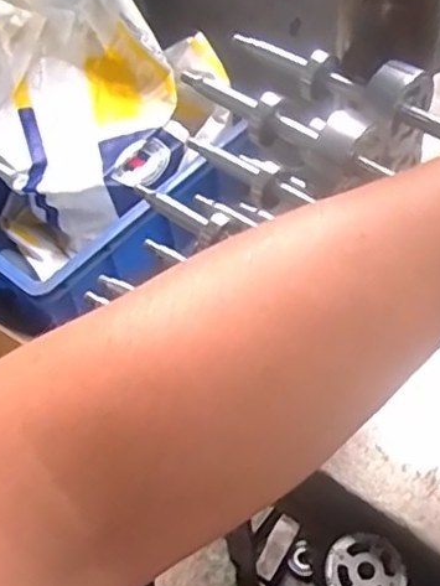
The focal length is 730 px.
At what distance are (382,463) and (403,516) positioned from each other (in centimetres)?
3.7

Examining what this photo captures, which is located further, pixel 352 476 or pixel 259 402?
pixel 352 476

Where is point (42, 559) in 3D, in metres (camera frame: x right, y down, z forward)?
(-0.050, 0.076, 0.217)

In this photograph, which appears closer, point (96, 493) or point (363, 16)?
point (96, 493)

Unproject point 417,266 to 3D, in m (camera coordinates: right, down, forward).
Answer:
(0.074, -0.010, 0.267)

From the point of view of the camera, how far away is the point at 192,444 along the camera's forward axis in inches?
8.96

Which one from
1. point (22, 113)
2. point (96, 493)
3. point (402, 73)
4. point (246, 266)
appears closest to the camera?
point (96, 493)

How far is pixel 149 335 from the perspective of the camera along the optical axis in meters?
0.231

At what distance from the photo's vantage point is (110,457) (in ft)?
0.719

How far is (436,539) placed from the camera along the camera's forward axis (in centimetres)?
45.9

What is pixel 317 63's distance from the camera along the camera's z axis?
1.460ft

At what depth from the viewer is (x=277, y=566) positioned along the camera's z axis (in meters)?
0.858

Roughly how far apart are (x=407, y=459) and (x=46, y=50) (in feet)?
2.482

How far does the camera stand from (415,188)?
0.919 ft

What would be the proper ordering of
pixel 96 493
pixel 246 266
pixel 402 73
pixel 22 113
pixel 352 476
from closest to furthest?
pixel 96 493, pixel 246 266, pixel 402 73, pixel 352 476, pixel 22 113

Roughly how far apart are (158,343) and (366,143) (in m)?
0.219

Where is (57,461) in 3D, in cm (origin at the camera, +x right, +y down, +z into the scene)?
(-4.6, 4.8, 21.5)

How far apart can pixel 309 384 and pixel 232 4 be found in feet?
4.023

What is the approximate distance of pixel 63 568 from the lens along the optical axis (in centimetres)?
22.4

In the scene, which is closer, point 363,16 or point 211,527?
point 211,527

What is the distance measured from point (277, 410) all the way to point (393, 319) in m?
0.059

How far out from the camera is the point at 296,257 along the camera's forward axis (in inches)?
10.11

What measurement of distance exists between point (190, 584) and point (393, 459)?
1.571 ft
